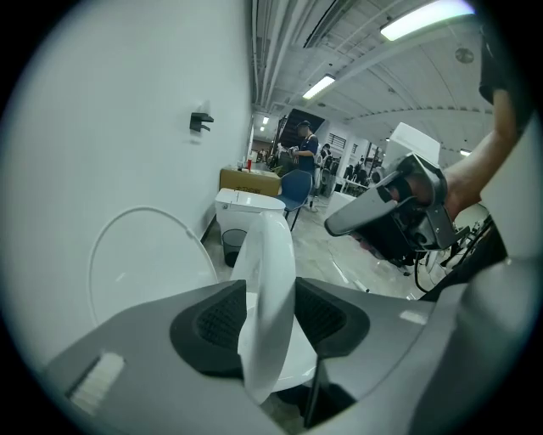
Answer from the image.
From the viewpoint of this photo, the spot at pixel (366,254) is 1.601 m away.
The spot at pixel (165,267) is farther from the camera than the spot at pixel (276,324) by 0.106 m.
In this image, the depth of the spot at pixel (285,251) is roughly 0.105 m.
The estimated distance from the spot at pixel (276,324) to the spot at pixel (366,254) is 2.107 m.
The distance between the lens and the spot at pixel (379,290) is 1.016 m.
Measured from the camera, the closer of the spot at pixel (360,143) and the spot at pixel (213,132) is the spot at pixel (213,132).
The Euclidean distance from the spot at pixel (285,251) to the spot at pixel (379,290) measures 1.647 m.
